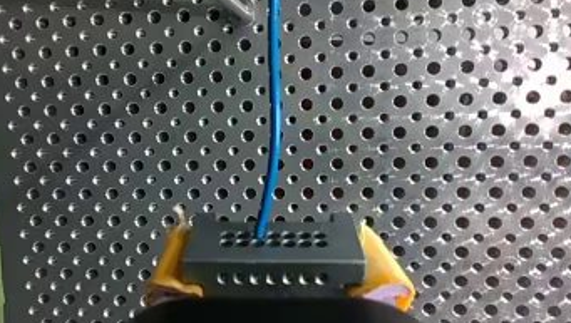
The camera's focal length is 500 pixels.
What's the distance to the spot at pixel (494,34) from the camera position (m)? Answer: 0.319 m
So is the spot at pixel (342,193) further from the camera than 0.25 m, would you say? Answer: yes
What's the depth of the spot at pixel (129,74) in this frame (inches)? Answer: 13.6 in
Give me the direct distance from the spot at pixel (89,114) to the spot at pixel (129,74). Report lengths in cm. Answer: 4.1 cm
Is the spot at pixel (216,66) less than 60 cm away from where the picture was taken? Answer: yes
